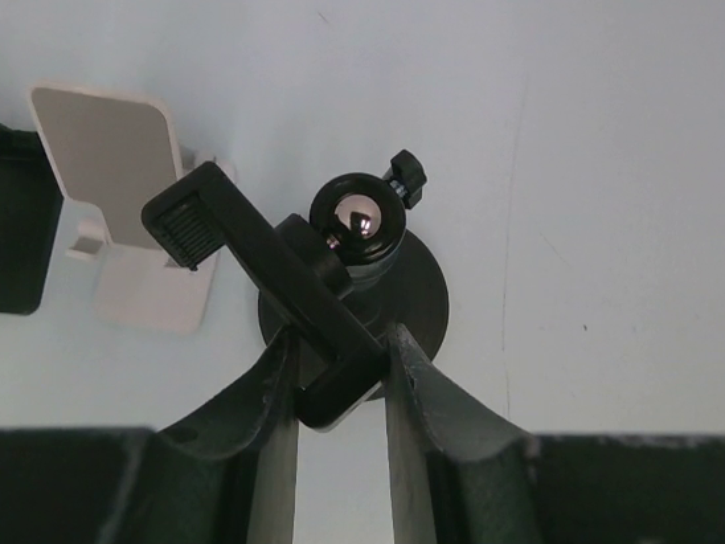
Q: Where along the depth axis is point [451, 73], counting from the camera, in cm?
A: 34.7cm
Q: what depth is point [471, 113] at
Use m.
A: 0.341m
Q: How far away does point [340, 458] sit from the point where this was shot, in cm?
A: 29.3cm
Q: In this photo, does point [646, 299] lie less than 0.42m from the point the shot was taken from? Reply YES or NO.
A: YES
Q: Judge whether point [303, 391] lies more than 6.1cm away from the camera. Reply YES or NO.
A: YES
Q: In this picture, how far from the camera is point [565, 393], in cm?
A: 30.5cm
